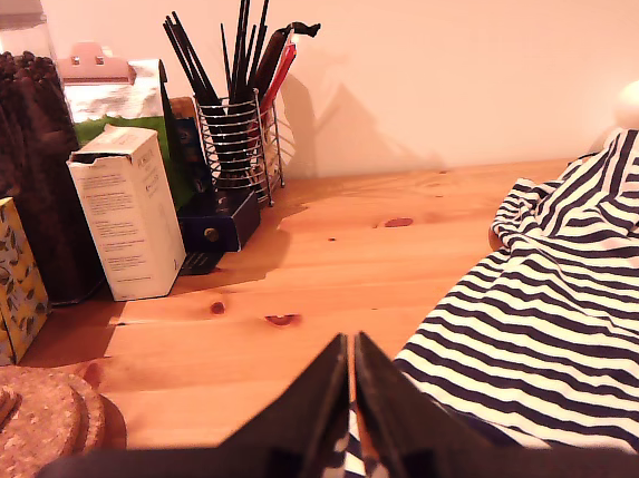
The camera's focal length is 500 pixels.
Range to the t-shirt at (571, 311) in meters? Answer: 0.419 metres
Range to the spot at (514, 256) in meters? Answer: 0.508 metres
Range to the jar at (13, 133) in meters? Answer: 0.453 metres
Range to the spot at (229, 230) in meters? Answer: 0.610 metres
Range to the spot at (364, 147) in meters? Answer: 0.851 metres
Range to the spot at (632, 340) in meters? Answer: 0.377 metres
